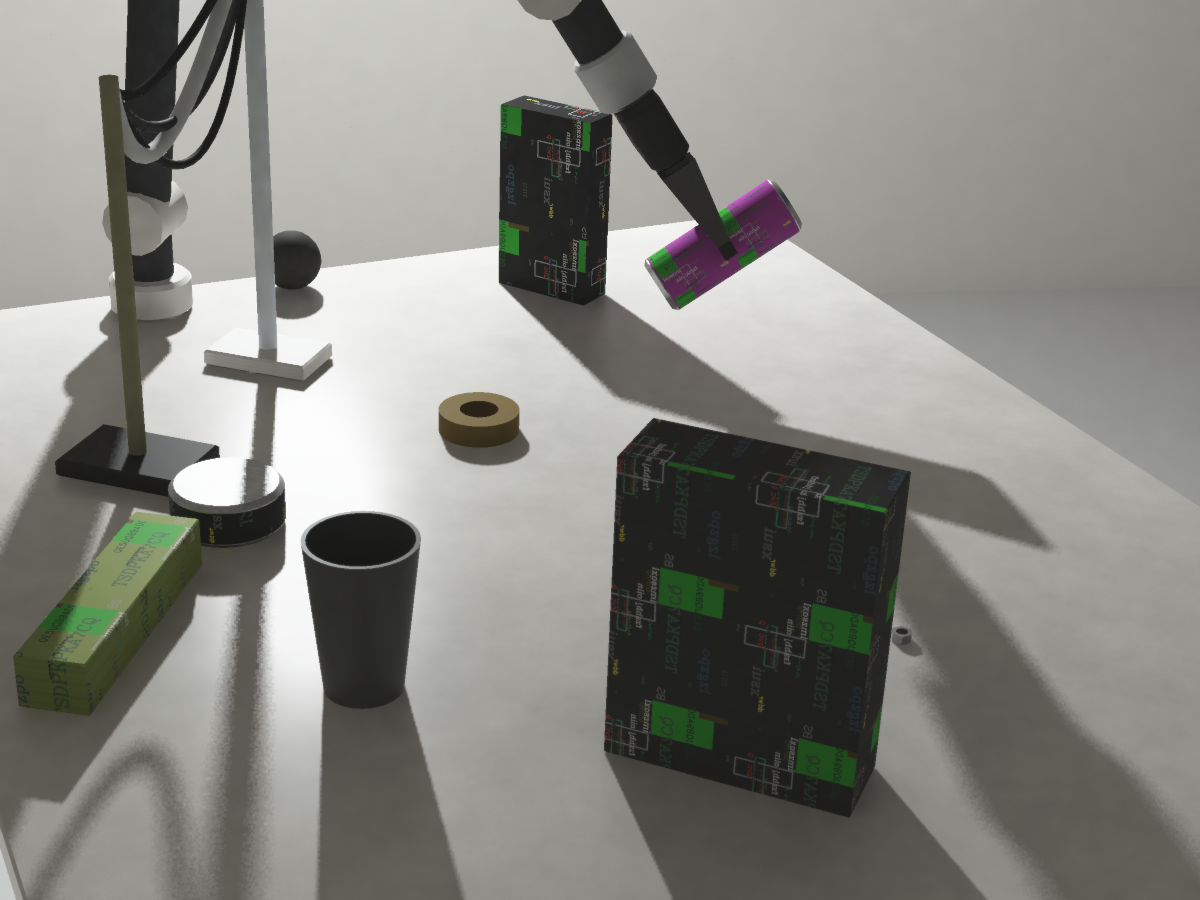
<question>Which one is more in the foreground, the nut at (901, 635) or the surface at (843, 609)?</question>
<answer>The surface at (843, 609), it seems.</answer>
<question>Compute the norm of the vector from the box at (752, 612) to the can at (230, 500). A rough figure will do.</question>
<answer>Just about 0.5 metres.</answer>
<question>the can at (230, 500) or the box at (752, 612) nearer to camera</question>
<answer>The nearer one is the box.</answer>
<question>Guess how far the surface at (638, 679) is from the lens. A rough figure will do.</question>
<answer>Maybe 1.2 metres.</answer>
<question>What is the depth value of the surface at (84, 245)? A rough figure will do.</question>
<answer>About 4.1 metres.</answer>
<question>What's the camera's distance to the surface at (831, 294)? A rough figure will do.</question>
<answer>Somewhere near 1.9 metres.</answer>
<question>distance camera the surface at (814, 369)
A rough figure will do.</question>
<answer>The camera is 1.7 metres from the surface at (814, 369).</answer>
